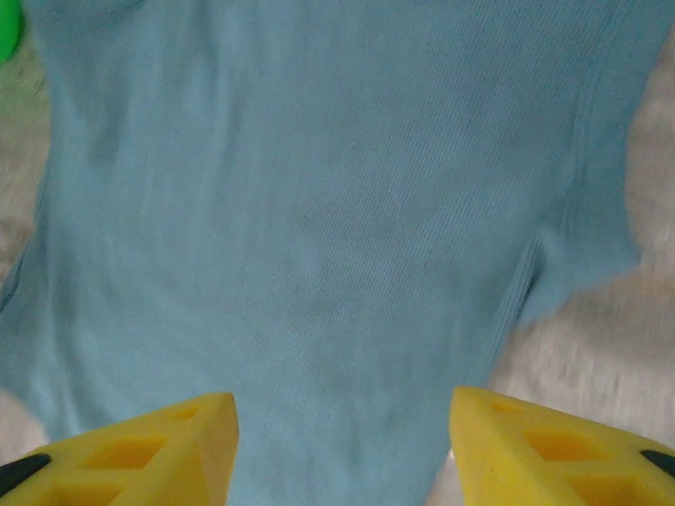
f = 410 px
* **the cloth at <316, 211> ↔ the point at <311, 392> distance:** 97 millimeters
* **the cloth at <316, 211> depth (from camera):** 210 millimeters
* **distance the point at <168, 208> to the point at <240, 196>:** 57 millimeters
* **range the point at <359, 103> to the point at <162, 404>:** 227 millimeters
* **how much farther the point at <162, 404> is than the point at <311, 392>:** 52 millimeters
